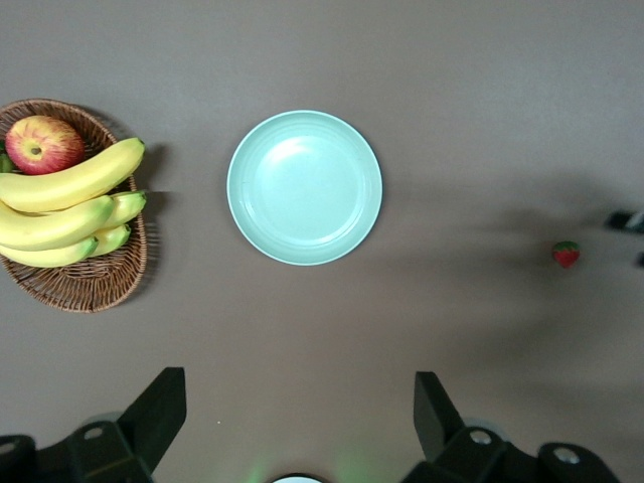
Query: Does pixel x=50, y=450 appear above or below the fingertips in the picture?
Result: below
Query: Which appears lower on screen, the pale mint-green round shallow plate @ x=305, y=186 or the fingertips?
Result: the fingertips
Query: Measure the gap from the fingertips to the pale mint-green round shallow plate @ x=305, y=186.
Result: 38.3 cm
